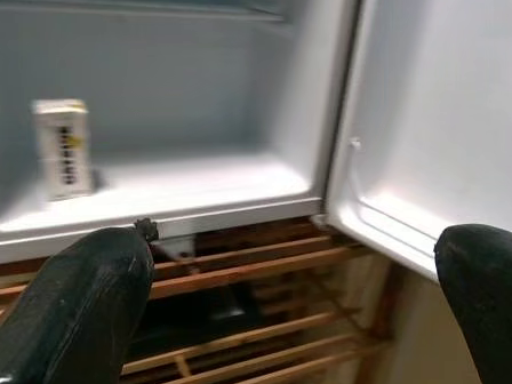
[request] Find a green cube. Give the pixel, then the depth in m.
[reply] There isn't a green cube in this view.
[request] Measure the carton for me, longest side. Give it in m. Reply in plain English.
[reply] Roughly 0.099 meters at its longest.
